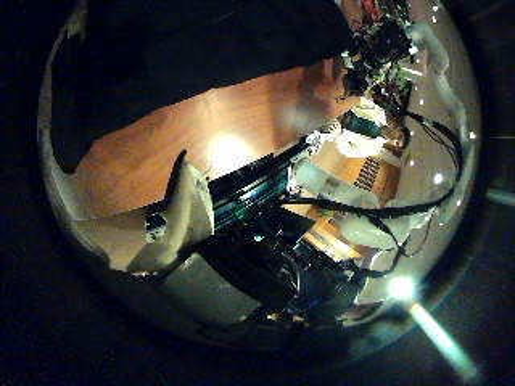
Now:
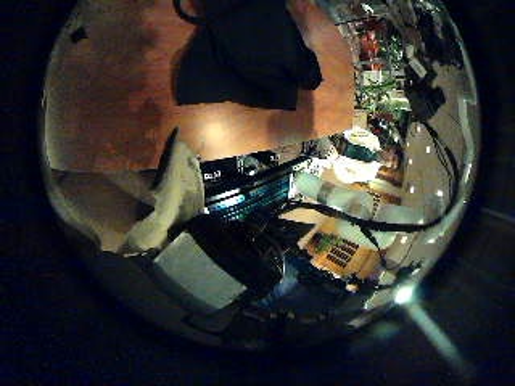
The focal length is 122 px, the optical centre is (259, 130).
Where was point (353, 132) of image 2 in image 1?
[358, 105]
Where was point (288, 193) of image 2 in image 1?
[287, 186]
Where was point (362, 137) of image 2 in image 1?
[368, 110]
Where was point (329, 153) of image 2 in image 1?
[332, 127]
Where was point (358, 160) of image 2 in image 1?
[362, 134]
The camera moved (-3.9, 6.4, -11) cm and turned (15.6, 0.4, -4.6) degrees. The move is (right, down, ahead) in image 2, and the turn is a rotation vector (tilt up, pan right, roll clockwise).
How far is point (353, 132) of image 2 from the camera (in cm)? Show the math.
Match in image 1: (358, 105)
Lens distortion: too large to triangulate
Depth by eye: about 107.3 cm
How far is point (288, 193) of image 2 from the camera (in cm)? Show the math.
Match in image 1: (287, 186)
Lens distortion: too large to triangulate
Depth by eye: about 47.5 cm
